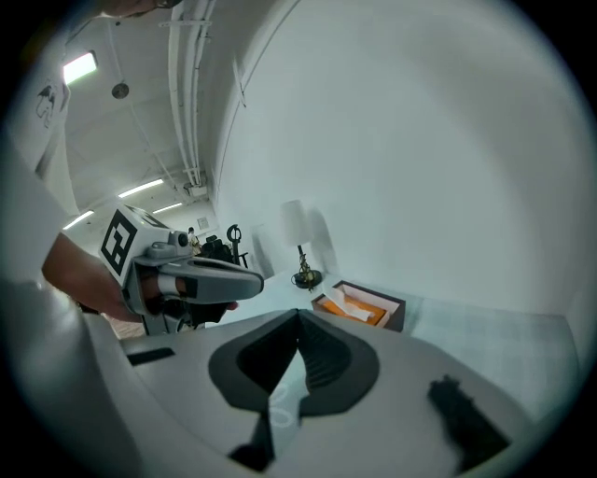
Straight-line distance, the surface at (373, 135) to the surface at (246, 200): 127.1 centimeters.
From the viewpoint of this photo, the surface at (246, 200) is 135.3 centimeters away.
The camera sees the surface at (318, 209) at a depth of 60.6 centimeters.
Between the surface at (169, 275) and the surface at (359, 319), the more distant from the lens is the surface at (359, 319).
